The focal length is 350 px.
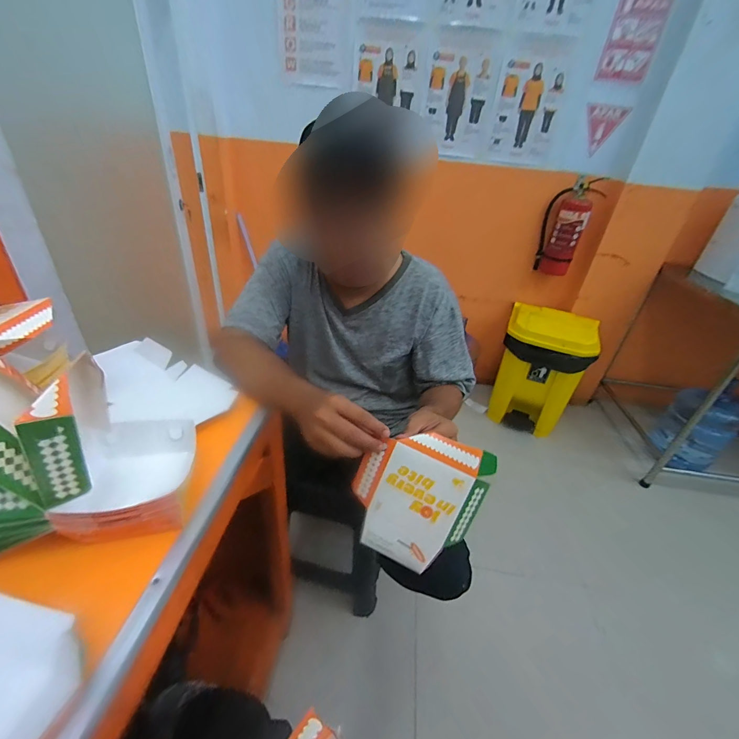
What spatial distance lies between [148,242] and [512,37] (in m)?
1.599

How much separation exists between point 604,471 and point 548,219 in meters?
1.190

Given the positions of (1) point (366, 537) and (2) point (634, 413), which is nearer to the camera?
(1) point (366, 537)

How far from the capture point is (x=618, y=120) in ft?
4.607

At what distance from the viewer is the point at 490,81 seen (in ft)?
4.497

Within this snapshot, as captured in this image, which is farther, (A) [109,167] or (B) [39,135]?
(A) [109,167]

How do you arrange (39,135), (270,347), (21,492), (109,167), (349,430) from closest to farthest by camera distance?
(21,492) < (349,430) < (270,347) < (39,135) < (109,167)

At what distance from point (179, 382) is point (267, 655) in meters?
0.723

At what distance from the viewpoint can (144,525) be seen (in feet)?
1.179

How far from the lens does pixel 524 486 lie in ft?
6.150

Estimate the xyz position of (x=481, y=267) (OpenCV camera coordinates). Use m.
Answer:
(0.618, -0.566, 1.948)

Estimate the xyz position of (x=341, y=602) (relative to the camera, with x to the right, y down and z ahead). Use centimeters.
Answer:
(-8.5, 70.3, 106.5)

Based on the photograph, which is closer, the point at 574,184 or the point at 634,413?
the point at 574,184

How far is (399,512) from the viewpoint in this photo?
46.4cm

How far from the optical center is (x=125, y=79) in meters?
1.177

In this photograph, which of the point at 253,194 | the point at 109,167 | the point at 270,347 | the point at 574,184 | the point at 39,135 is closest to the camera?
the point at 270,347

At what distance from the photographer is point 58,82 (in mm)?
1083

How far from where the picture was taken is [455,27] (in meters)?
1.276

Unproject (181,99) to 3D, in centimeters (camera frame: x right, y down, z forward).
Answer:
(-73.1, -104.7, 136.9)

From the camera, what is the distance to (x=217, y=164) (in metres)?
1.550

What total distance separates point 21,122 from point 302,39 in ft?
3.280

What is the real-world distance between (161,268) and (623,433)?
226.5 cm

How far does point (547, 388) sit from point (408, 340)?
3.895ft
